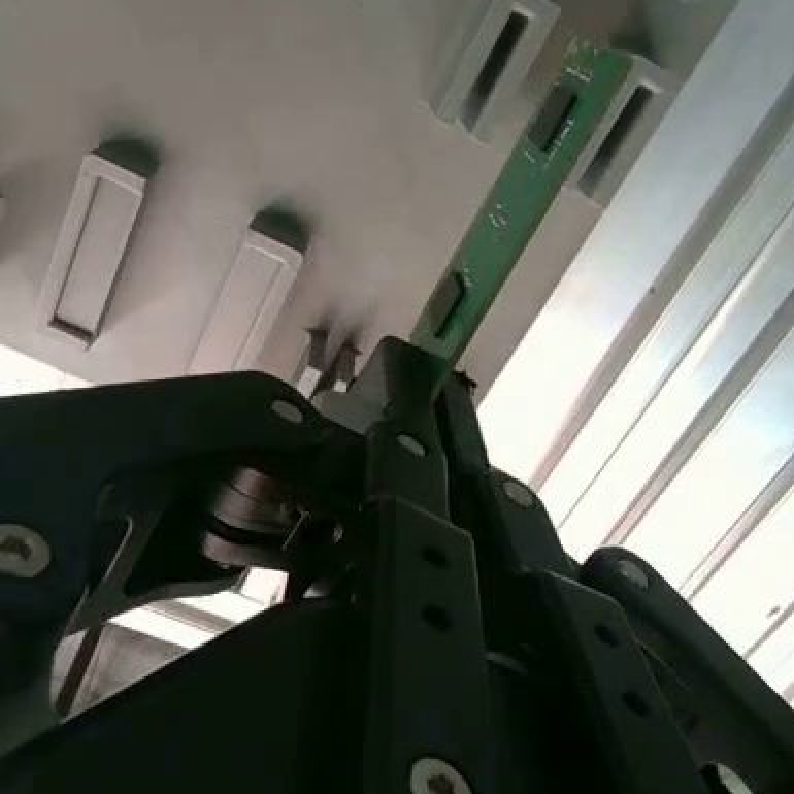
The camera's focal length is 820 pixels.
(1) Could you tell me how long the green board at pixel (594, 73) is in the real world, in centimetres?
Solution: 6.2 centimetres.
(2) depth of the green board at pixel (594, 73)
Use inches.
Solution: 5.7 inches.
